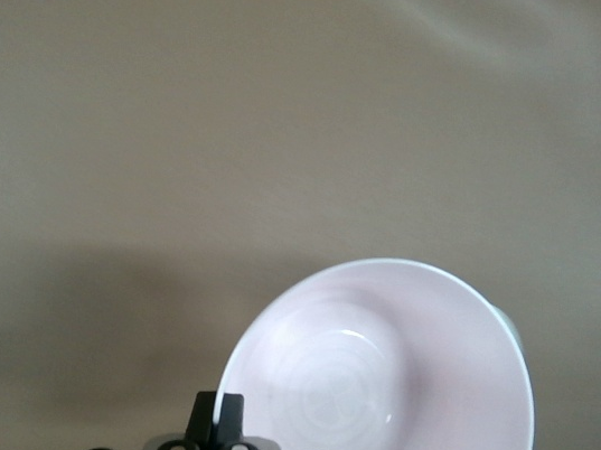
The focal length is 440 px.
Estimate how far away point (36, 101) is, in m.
0.271
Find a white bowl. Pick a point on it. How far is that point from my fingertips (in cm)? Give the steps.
Where the fingertips would meet: at (219, 436), depth ≈ 16.4 cm
White bowl: at (381, 367), depth ≈ 19.0 cm
Ahead = object depth - fingertip depth = 19.0 - 16.4 = 2.6 cm
Right of the fingertips ≈ 6.9 cm
Down from the fingertips ≈ -2.0 cm
Distance = √(ahead² + right² + down²) = √(2.6² + 6.9² + (-2.0)²) = 7.6 cm
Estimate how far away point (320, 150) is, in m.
0.330
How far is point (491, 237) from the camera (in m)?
0.386
